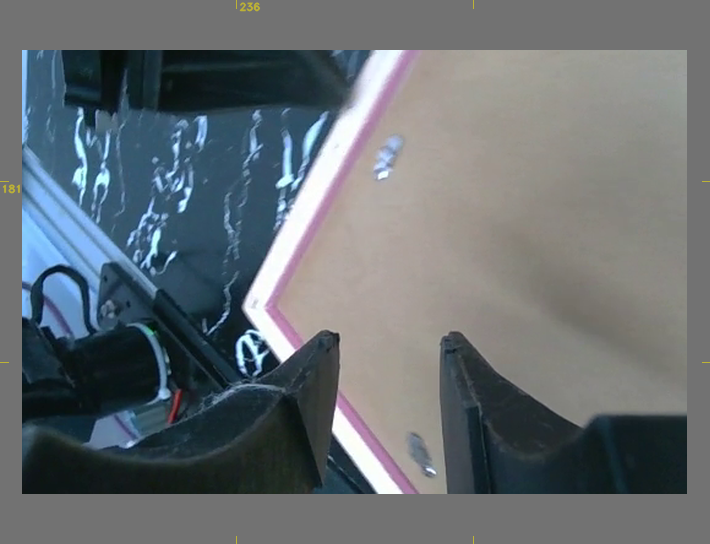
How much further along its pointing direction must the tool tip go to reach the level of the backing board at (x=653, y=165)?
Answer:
Looks like 6.8 centimetres.
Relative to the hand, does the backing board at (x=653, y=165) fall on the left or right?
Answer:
The backing board at (x=653, y=165)? right.
